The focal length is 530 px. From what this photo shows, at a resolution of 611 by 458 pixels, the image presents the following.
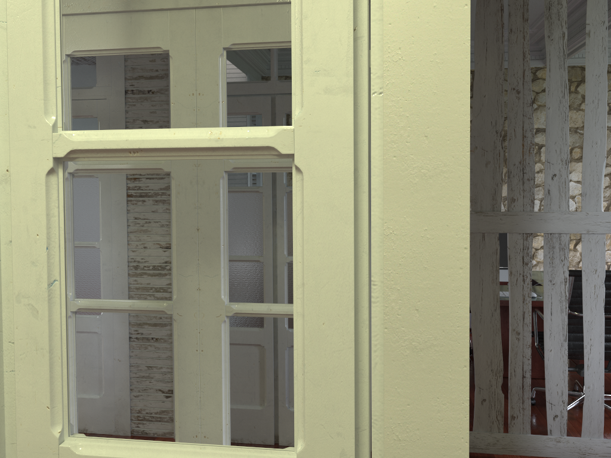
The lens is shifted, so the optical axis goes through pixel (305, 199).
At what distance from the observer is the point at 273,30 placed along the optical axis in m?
1.55

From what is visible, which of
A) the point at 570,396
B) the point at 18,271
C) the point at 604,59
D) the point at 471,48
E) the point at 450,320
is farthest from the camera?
the point at 471,48

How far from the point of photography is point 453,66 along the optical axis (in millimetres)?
615

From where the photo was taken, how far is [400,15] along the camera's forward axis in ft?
2.04

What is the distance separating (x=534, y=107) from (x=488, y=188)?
3159 mm

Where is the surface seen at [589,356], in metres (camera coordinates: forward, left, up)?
(2.91, -1.56, -0.87)

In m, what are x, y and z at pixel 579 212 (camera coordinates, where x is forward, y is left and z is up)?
(2.88, -1.49, -0.07)

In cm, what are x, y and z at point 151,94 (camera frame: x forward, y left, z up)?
(320, 93, 64)

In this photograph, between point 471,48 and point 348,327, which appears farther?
point 471,48

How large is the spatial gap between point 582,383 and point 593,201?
1935 mm

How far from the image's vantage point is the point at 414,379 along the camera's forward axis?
24.9 inches

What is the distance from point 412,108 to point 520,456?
3.05 m

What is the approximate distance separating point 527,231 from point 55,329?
2688 millimetres

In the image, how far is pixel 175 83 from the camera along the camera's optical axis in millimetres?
1593

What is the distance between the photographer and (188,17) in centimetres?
158

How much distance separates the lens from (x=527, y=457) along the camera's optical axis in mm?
2994

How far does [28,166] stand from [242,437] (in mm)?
2849

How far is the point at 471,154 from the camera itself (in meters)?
2.96

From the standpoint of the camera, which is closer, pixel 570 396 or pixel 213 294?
pixel 213 294

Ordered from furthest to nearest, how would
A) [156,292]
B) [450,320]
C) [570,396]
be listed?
[570,396], [156,292], [450,320]

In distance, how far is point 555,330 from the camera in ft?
9.60

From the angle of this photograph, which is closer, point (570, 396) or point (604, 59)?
point (604, 59)
